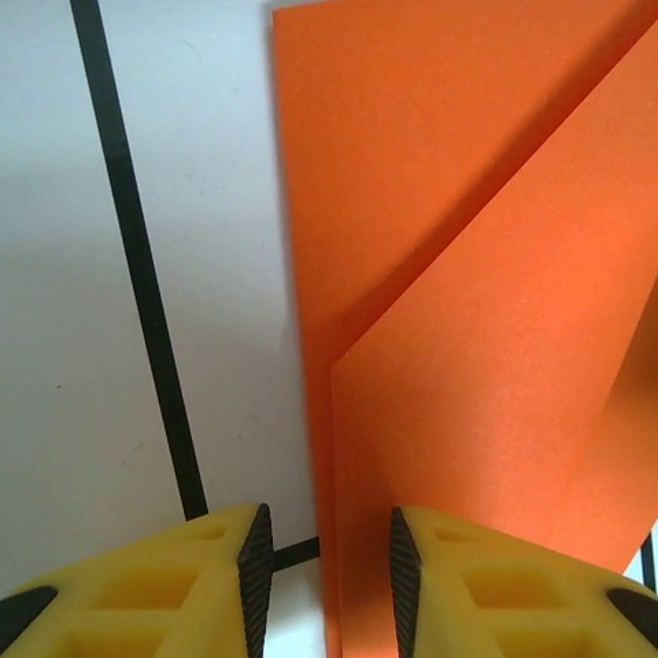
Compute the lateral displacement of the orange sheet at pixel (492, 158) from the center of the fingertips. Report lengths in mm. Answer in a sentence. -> The left/right displacement of the orange sheet relative to the tool tip is 29 millimetres to the right.
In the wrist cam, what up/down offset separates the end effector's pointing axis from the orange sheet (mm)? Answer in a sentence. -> In the wrist camera image, the vertical offset of the orange sheet from the gripper's pointing line is 57 millimetres up.
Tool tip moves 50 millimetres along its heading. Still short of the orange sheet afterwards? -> no
